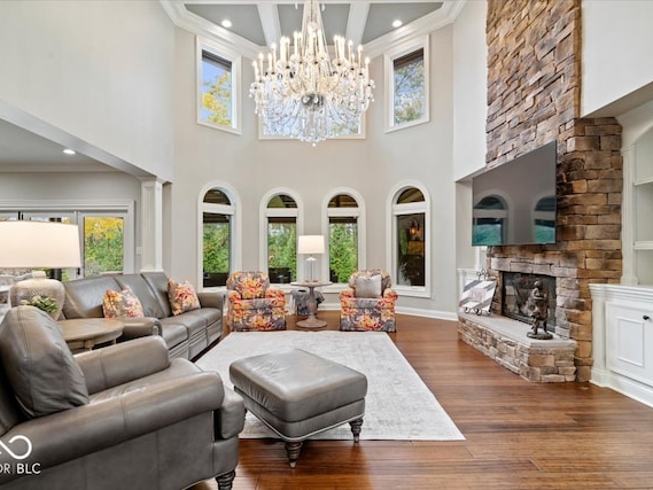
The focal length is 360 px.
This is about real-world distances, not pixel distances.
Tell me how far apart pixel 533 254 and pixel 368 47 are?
5.29 metres

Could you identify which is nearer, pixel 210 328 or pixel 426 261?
pixel 210 328

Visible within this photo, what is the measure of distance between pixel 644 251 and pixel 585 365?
116cm

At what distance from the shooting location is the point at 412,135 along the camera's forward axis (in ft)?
22.4

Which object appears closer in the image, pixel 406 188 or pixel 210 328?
pixel 210 328

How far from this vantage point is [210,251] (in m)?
6.94

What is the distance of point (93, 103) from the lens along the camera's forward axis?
3875 mm

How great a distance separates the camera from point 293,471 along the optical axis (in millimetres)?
2078

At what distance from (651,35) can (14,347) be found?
4.27 m

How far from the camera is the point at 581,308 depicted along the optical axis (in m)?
3.47

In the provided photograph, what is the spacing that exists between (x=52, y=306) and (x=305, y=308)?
450 cm

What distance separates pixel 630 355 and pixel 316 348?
10.1ft

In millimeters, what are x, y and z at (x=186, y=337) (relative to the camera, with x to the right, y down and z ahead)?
(-1497, 992, 3853)

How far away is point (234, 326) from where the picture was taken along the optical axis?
18.0 feet

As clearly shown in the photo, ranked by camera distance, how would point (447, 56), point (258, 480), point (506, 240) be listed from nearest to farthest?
1. point (258, 480)
2. point (506, 240)
3. point (447, 56)

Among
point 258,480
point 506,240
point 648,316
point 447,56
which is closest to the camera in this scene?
point 258,480

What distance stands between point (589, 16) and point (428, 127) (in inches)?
131

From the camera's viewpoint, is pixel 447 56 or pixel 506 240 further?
pixel 447 56

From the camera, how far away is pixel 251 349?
4.50m

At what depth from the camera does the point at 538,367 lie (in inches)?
136

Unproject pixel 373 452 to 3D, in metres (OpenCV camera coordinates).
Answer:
(0.29, 1.28, 2.26)

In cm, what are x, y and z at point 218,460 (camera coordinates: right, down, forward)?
(-54, 107, 179)

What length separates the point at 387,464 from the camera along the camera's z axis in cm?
215
